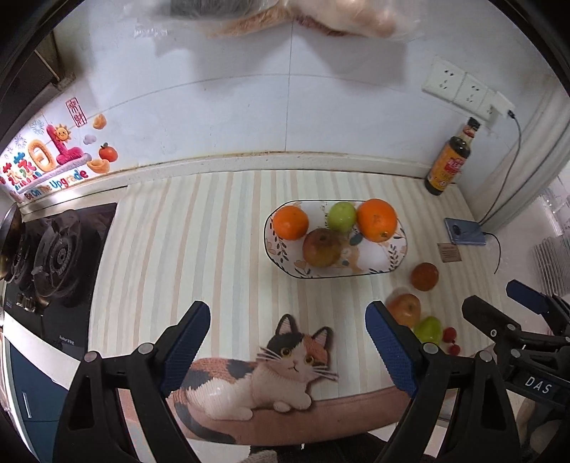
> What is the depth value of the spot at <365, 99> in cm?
33.6
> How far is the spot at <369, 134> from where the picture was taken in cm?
41.6
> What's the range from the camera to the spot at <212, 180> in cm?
47.0
